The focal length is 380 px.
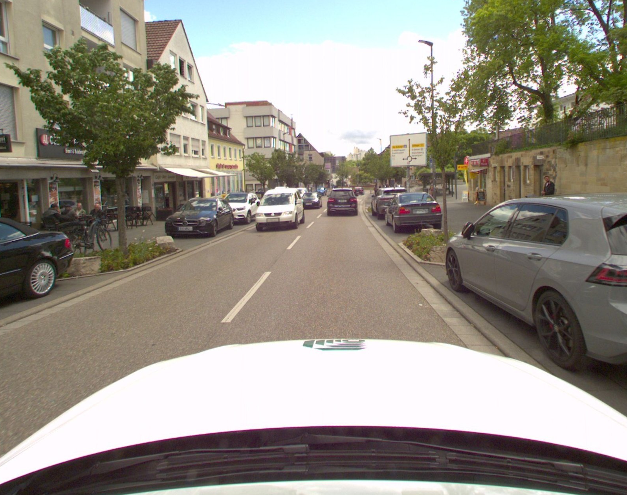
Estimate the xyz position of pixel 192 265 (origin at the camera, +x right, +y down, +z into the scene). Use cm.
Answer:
(-279, 37, 909)

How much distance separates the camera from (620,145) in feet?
34.6

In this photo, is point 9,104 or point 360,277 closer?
point 360,277

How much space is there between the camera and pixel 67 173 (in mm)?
15087

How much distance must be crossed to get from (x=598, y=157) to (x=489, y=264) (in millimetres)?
10664

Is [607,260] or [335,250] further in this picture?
[335,250]

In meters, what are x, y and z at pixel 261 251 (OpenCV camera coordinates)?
(-1.41, 0.07, 10.50)

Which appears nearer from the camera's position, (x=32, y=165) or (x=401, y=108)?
(x=401, y=108)

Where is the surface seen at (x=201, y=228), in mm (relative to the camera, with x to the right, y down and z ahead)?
(-4112, -741, 14226)

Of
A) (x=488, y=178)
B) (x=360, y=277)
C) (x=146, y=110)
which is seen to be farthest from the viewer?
(x=488, y=178)

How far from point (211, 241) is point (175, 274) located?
18.4 ft

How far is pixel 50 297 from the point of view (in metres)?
6.65

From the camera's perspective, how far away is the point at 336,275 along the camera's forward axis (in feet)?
23.9

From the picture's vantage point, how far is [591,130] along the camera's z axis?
41.0ft

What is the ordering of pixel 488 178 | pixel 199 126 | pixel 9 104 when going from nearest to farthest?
pixel 9 104
pixel 488 178
pixel 199 126

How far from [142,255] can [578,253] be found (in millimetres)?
9616

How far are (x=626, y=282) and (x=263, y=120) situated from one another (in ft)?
215

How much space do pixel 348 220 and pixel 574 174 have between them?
10185 mm

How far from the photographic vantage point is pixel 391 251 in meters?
10.0

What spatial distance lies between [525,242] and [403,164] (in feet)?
67.4

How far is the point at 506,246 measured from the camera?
4.11 m

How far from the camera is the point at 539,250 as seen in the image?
3.53m

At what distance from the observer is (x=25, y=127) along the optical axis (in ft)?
42.4
